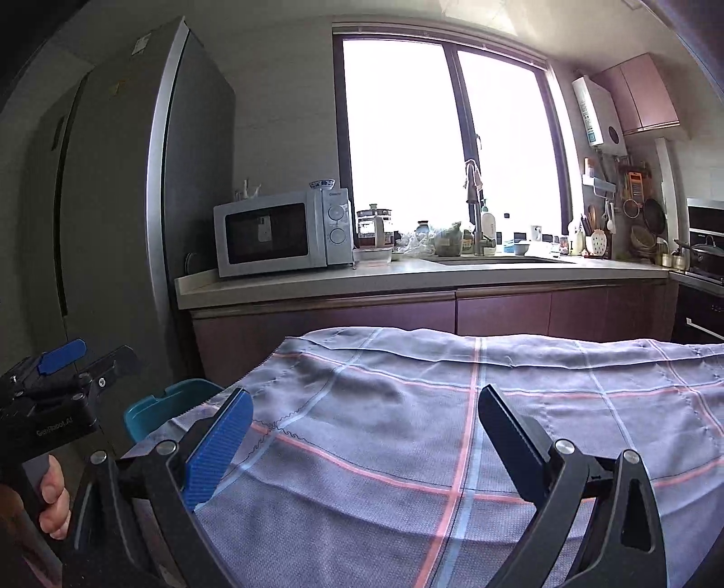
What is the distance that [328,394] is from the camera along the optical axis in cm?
30.7

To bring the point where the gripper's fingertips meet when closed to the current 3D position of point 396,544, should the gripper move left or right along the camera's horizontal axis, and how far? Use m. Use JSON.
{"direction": "right", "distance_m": 0.019}

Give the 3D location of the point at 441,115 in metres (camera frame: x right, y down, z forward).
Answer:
(0.429, -1.089, 1.200)

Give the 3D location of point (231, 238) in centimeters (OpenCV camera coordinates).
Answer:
(-43.7, -24.6, 82.3)

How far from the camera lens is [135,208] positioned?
0.49 meters

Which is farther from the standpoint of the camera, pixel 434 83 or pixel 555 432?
pixel 434 83

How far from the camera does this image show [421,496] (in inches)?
6.41

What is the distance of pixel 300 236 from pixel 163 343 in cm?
51.3

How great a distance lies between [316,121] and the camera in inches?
41.98

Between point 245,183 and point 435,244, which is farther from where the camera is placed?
point 435,244

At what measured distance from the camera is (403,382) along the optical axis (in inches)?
12.84

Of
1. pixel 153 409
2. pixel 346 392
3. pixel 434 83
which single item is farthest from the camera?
pixel 434 83

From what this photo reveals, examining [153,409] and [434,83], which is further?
[434,83]

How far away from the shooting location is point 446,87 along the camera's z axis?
1.15 meters

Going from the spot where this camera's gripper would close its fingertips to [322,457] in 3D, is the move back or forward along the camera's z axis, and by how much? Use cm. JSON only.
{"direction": "forward", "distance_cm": 7.5}

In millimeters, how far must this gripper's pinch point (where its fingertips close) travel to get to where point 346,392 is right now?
190

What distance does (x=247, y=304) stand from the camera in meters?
0.67

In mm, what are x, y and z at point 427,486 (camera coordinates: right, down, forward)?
(47, 128, 172)

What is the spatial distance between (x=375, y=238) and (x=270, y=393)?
87.2 cm

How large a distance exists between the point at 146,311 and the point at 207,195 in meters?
0.51

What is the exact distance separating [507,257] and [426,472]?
1238 mm

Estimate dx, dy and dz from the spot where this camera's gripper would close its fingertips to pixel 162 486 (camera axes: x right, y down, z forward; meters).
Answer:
(-0.052, 0.007, -0.084)

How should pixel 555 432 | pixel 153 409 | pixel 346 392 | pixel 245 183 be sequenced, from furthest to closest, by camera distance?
pixel 245 183 > pixel 153 409 > pixel 346 392 > pixel 555 432

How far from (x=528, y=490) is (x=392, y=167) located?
1447 mm

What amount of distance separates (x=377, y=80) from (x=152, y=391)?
173.8 cm

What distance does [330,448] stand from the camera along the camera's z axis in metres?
0.22

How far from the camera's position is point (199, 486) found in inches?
2.40
